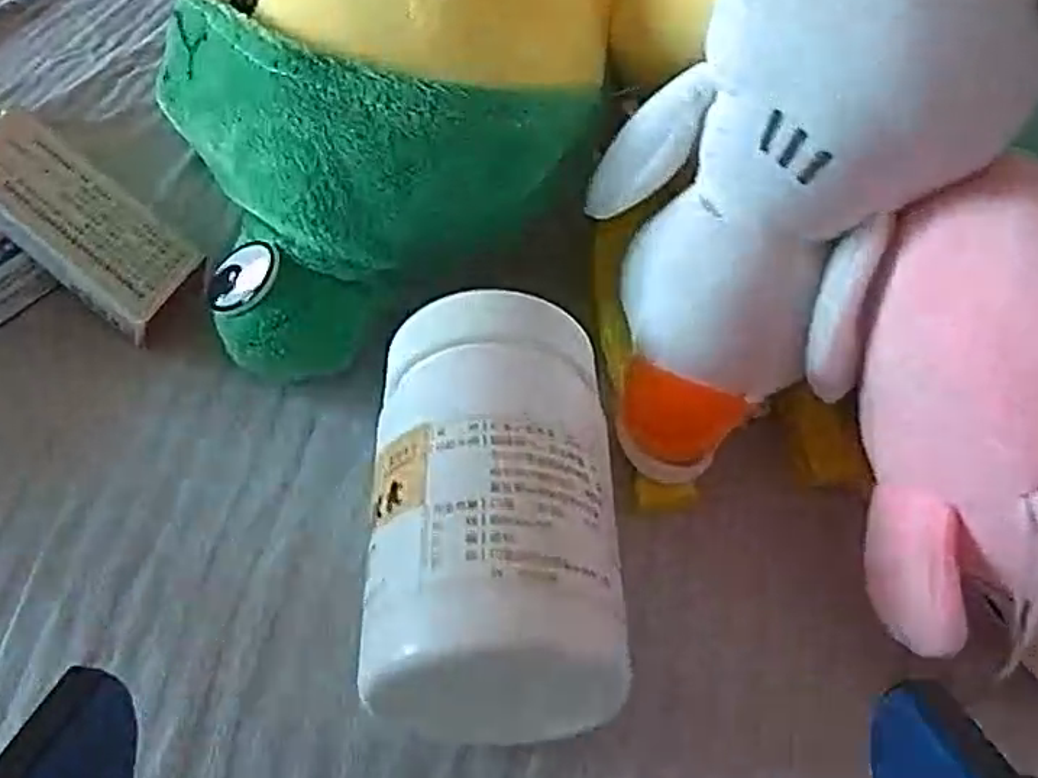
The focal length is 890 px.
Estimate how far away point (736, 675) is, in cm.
17.4
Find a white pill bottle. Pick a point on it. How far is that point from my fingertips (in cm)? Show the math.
Where the fingertips would meet: pixel (503, 672), depth ≈ 12.9 cm
White pill bottle: pixel (494, 603), depth ≈ 13.2 cm
Ahead = object depth - fingertip depth = 13.2 - 12.9 = 0.3 cm
Right of the fingertips ≈ -0.1 cm
Down from the fingertips ≈ -1.0 cm
Distance = √(ahead² + right² + down²) = √(0.3² + (-0.1)² + (-1.0)²) = 1.0 cm
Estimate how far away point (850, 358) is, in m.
0.16
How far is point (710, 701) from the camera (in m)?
0.17
